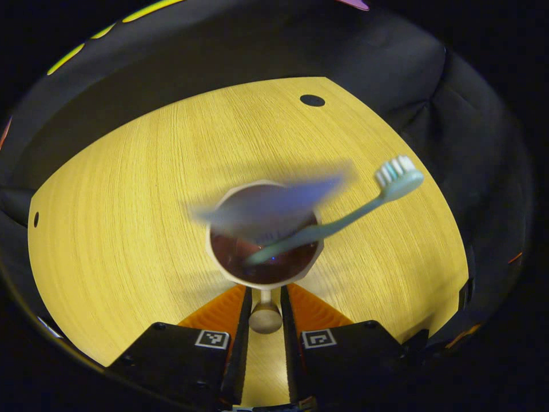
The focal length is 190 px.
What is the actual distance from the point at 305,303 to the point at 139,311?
226mm

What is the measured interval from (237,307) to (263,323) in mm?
22

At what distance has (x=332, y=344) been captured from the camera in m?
0.052

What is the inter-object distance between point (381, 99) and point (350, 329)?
1.686 feet

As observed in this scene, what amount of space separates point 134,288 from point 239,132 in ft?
0.989

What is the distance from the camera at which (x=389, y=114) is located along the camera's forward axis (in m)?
0.352

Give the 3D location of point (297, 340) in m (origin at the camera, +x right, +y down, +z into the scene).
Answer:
(0.011, 0.070, 0.062)

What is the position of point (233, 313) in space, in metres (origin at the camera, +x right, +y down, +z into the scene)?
(-0.023, 0.070, 0.087)

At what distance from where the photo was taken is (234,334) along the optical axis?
0.068 metres

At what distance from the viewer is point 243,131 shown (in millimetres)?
264

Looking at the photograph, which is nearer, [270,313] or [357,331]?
[357,331]

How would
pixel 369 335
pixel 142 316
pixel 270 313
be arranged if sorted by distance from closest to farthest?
pixel 369 335 → pixel 270 313 → pixel 142 316

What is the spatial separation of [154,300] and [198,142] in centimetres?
26.6

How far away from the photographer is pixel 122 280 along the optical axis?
0.165 m

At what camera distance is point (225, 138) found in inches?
10.10

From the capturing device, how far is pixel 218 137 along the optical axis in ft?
0.841

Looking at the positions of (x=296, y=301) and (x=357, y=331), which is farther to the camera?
(x=296, y=301)

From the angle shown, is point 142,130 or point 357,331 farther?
point 142,130

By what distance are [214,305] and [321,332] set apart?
0.068 metres

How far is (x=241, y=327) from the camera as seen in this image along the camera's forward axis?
0.242 ft

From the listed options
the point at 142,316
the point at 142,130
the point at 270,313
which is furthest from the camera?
the point at 142,130

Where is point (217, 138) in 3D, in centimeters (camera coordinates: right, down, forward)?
(-8.7, -11.9, 25.6)

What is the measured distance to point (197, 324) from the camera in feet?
0.232
